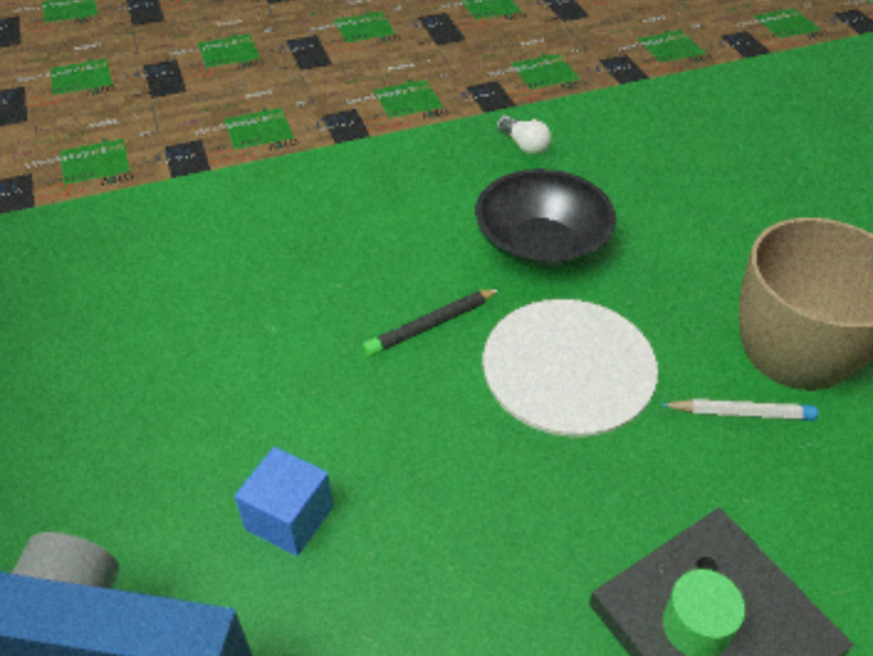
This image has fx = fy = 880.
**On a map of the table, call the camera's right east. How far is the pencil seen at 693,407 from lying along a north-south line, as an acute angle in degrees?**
85 degrees.

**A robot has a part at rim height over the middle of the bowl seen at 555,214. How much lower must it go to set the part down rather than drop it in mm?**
23 mm.

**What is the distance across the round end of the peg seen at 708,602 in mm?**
31 mm.

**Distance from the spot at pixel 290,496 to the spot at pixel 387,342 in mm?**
131 mm.

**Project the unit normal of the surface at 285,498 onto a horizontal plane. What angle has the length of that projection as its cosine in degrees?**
89 degrees.

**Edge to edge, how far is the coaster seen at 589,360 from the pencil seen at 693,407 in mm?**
7 mm.

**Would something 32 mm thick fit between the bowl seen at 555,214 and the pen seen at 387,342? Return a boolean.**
False

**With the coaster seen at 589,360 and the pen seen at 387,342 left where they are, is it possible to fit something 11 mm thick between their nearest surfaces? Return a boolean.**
True

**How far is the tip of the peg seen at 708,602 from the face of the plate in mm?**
24 mm.

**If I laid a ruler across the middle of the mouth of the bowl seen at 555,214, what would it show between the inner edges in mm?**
86 mm.

